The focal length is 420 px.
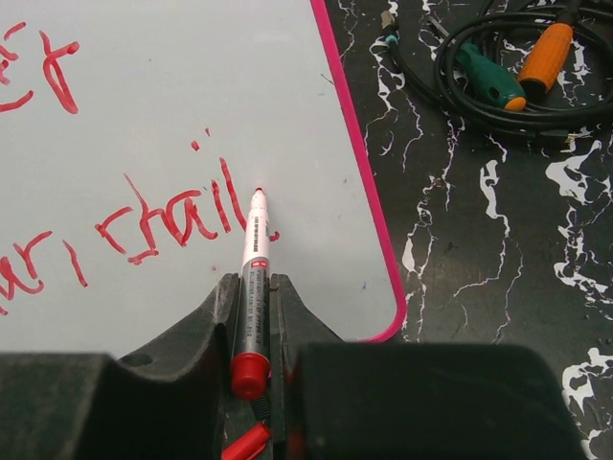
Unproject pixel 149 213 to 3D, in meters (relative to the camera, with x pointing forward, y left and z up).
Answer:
(0.220, 0.085, 0.009)

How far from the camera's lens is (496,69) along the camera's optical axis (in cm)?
33.7

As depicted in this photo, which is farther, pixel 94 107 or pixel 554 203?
pixel 554 203

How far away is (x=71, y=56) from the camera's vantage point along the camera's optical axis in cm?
18.7

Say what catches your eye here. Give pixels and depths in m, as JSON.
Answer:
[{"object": "red marker", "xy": [256, 241], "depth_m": 0.165}]

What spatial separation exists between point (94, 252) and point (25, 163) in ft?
0.19

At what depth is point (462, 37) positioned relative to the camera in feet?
1.23

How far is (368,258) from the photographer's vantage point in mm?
238

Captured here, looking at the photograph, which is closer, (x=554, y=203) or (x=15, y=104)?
(x=15, y=104)

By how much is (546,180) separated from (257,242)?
0.827 ft

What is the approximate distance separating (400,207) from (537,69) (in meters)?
0.15

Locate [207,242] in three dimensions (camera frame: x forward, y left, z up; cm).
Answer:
(22.8, 5.6, -0.7)

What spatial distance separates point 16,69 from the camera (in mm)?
187

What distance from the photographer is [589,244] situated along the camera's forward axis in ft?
0.95

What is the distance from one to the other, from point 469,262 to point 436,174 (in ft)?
0.25

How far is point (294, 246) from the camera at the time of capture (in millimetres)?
232

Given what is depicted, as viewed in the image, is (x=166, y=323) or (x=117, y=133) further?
(x=166, y=323)

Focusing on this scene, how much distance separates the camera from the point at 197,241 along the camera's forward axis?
22.8 cm
